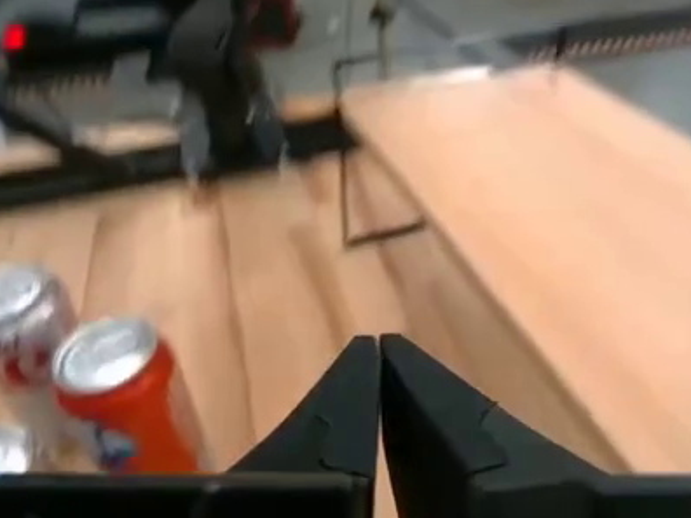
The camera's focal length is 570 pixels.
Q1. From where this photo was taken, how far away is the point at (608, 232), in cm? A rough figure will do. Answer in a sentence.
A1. Its depth is about 31cm.

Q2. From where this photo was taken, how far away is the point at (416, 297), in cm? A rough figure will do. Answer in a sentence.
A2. Its depth is about 49cm.

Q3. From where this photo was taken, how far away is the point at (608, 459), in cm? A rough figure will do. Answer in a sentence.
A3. Its depth is about 22cm.

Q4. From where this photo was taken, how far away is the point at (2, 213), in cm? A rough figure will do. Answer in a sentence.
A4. Its depth is about 63cm.

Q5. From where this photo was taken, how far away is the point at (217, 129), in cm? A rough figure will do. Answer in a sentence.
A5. Its depth is about 64cm.

